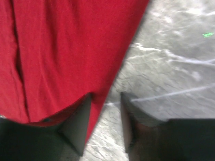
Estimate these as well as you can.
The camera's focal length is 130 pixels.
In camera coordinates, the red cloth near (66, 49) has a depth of 0.15 m.
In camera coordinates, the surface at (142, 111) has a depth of 0.09 m.
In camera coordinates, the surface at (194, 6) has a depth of 0.09 m.
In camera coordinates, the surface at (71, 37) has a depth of 0.14 m.
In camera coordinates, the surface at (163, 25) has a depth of 0.10 m.
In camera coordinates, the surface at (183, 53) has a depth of 0.11 m.
